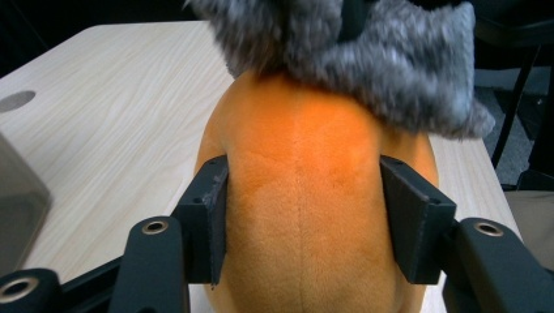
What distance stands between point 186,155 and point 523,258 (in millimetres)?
231

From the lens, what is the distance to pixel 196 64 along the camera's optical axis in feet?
1.22

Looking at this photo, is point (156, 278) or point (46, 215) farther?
point (46, 215)

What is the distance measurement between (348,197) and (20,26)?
8.769 ft

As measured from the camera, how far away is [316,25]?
0.300 feet

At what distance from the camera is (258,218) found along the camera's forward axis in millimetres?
78

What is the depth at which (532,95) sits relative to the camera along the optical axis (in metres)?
1.21

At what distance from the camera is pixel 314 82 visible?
97 millimetres

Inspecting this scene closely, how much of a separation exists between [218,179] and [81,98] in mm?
352

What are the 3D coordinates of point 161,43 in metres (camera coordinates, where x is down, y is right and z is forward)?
(-0.174, -0.178, 0.435)

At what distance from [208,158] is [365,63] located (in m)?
0.07

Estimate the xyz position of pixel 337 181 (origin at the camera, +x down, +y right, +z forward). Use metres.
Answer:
(0.007, 0.017, 0.078)

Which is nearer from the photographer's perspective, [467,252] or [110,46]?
[467,252]

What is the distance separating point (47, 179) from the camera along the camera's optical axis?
9.68 inches

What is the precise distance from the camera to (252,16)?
0.276 feet

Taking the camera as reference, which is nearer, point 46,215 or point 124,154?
point 46,215

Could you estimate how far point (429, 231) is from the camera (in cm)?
7.0
